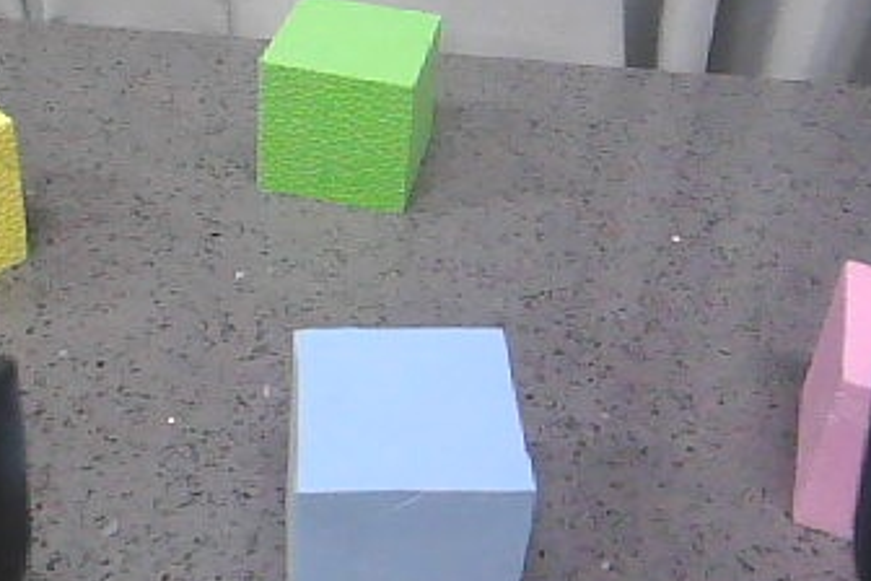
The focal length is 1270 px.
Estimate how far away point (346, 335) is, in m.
0.354
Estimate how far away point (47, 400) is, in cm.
40.7
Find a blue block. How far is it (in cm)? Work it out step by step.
Location: (408, 501)
Edges: (289, 490), (535, 490)
Apparent span = 535 - 289 = 246 px
Actual span ≈ 6.0 cm
Distance = focal length · actual span / apparent span = 1270 · 6.0 / 246 = 31.0 cm
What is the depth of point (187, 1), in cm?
61.0
